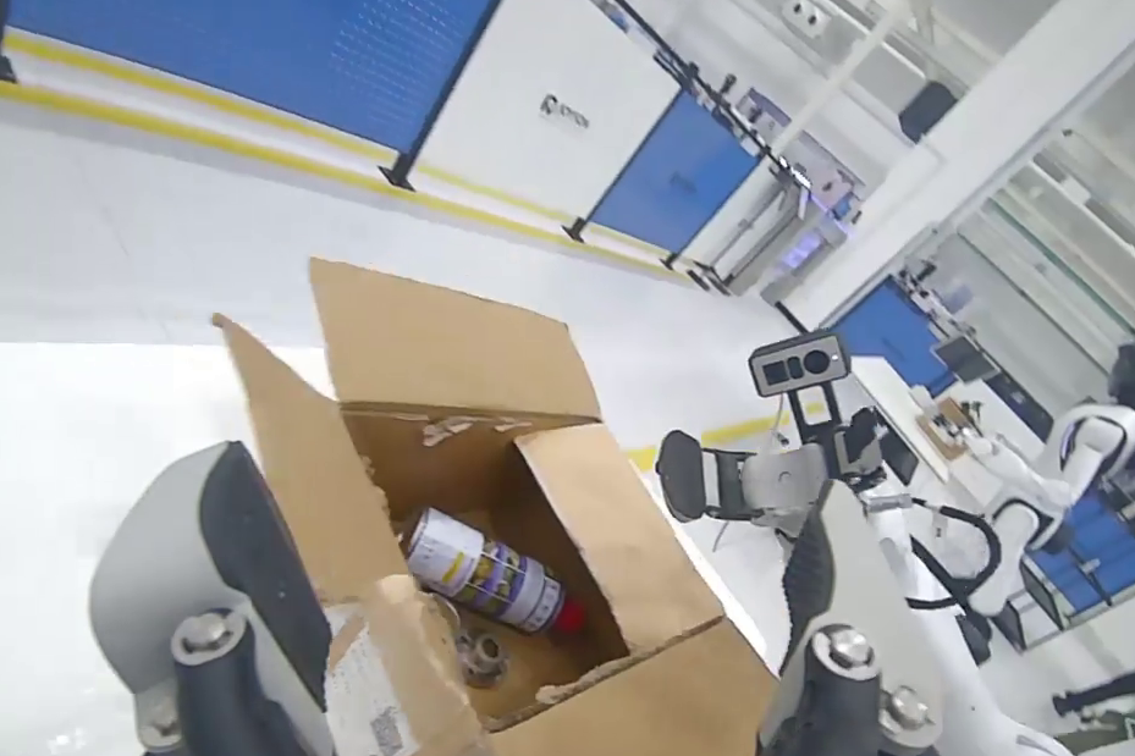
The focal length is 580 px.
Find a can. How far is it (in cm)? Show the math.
Location: (479, 573)
Endpoints: (476, 611), (509, 548)
Apparent span = √((509 − 476)² + (611 − 548)²) = 71 px
True span ≈ 6.4 cm
Depth = focal length × true span ÷ apparent span = 580 × 6.4 ÷ 71 = 52.3 cm
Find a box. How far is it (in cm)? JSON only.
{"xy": [468, 407], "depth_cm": 49.4}
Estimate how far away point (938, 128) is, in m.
4.47
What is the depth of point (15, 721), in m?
0.32
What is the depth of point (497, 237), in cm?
302.7
